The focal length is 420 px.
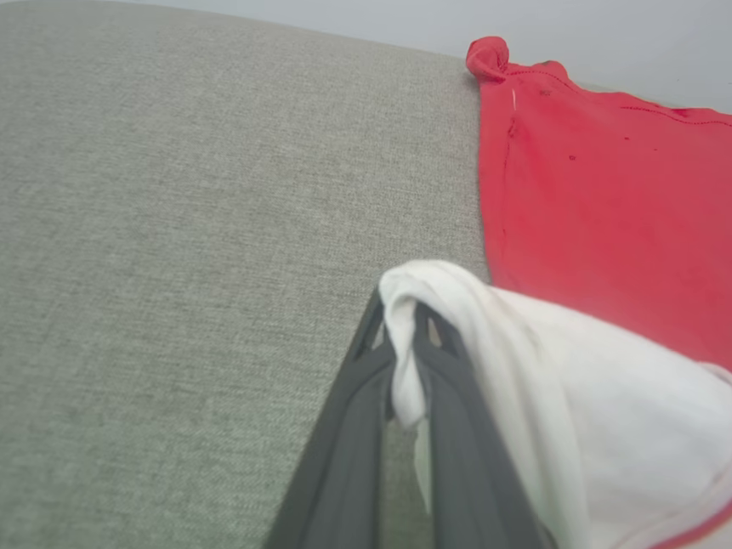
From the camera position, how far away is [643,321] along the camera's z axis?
0.151 meters

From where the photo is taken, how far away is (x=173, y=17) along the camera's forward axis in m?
0.327

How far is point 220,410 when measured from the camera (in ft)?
0.425

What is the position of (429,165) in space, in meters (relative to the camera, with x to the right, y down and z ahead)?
(0.032, -0.056, 0.209)

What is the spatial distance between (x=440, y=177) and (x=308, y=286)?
0.091 meters

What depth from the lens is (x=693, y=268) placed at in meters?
0.172

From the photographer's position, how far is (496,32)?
0.469 meters

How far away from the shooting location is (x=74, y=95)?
0.230 metres

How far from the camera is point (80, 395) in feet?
0.432

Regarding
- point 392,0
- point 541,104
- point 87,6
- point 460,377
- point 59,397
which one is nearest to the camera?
point 460,377

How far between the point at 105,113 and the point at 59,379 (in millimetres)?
146

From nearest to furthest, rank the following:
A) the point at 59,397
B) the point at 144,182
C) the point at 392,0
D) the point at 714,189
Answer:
the point at 59,397
the point at 144,182
the point at 714,189
the point at 392,0

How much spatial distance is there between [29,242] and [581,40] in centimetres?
54.7

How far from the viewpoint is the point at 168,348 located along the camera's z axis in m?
0.141

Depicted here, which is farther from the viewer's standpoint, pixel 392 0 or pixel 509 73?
pixel 392 0

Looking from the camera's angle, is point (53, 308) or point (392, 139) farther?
point (392, 139)

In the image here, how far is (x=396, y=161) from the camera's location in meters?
0.209

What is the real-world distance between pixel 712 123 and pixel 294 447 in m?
0.371

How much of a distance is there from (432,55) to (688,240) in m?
0.223

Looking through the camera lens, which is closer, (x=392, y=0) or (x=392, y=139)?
(x=392, y=139)

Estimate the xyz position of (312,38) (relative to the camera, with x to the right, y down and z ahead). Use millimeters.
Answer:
(-40, -177, 314)

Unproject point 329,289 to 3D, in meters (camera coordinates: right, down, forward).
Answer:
(-0.013, 0.005, 0.157)

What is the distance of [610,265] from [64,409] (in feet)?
0.660
